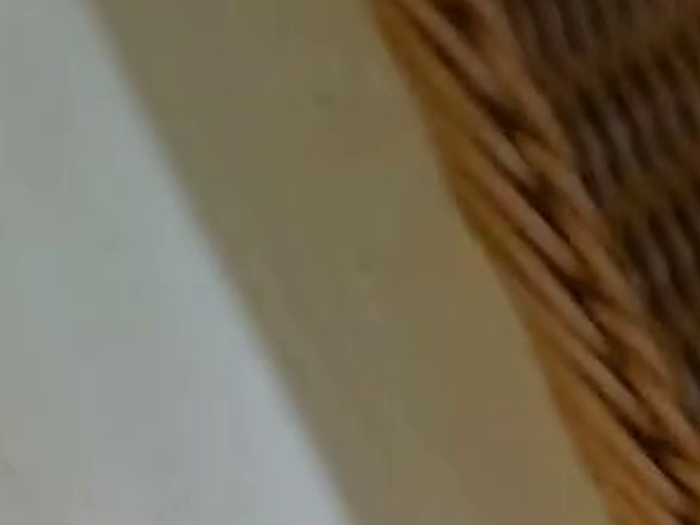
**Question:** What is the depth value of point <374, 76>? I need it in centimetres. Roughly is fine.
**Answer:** From the viewpoint of this photo, point <374, 76> is 26cm away.

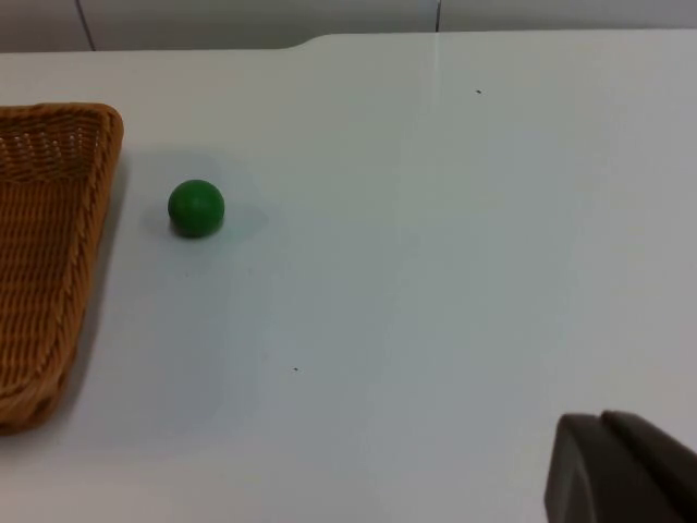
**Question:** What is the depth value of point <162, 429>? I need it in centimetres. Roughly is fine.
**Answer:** From the viewpoint of this photo, point <162, 429> is 43cm away.

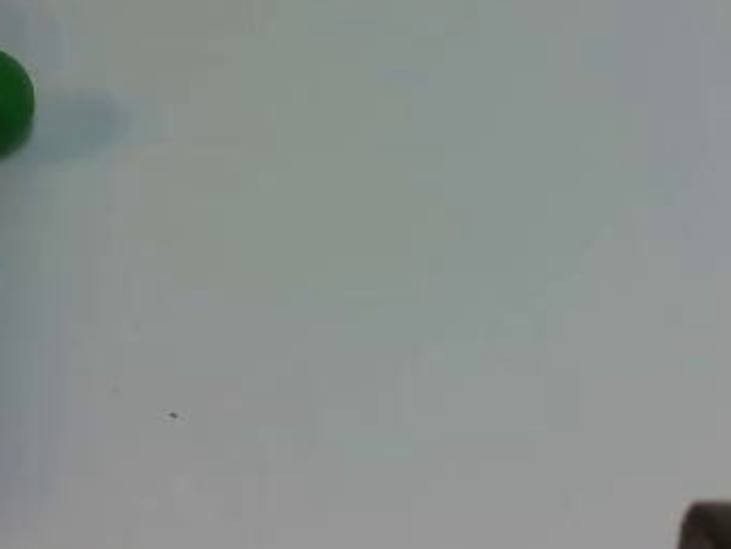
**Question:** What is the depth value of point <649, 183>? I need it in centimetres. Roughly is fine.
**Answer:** From the viewpoint of this photo, point <649, 183> is 54cm away.

